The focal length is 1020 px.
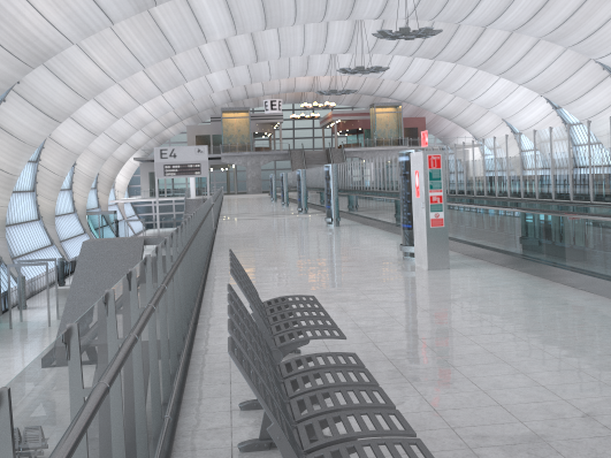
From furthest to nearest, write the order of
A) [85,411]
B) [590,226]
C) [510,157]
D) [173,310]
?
[510,157] > [590,226] > [173,310] > [85,411]

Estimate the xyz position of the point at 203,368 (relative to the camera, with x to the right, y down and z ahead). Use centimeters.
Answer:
(-80, 110, 827)

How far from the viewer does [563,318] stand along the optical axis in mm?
9842

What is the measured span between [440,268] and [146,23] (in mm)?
47266

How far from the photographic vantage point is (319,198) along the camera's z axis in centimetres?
4769

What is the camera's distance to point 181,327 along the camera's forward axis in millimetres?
8915

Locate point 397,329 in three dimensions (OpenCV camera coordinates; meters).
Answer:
(0.88, 0.95, 9.73)

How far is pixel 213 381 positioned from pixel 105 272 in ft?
66.1

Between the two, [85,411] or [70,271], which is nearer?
[85,411]

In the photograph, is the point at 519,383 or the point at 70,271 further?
the point at 70,271

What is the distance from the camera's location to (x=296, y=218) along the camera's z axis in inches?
1538

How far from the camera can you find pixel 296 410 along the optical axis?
468 cm

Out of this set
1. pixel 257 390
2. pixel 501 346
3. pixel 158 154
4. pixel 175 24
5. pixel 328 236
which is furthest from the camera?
pixel 175 24

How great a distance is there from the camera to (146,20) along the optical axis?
59.4 metres

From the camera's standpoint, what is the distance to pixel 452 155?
25.9 metres

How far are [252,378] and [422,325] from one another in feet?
20.9

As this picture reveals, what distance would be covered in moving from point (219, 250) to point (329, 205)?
344 inches

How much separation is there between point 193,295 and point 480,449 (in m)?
7.73

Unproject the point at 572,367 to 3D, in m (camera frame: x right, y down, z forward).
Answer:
(1.96, 1.02, 7.41)

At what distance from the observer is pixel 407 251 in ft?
56.4

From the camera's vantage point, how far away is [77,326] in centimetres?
309

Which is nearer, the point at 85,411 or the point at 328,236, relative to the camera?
the point at 85,411

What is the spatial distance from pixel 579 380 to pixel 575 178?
1024 centimetres
